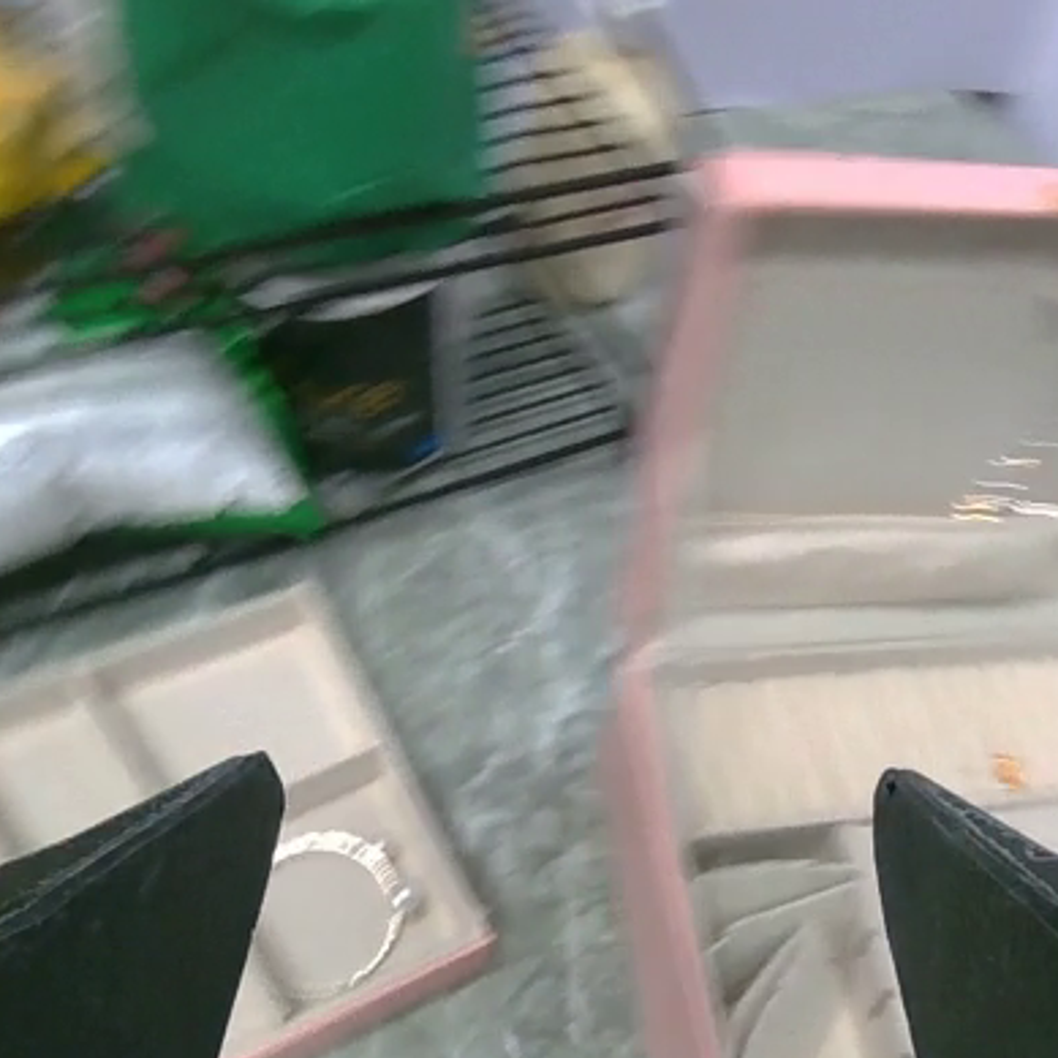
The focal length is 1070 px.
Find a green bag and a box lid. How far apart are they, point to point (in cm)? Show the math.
Green bag: pixel (295, 110), depth ≈ 31.0 cm
Box lid: pixel (953, 382), depth ≈ 33.0 cm
Gap in the image plane ≈ 21.3 cm
Depth gap = 33.0 - 31.0 = 2.0 cm
Straight-line distance = √(gap in the image plane² + depth gap²) = √(21.3² + 2.0²) = 21.4 cm
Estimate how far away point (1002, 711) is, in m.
0.412
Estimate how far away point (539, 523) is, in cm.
51.1
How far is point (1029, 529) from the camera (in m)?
0.392
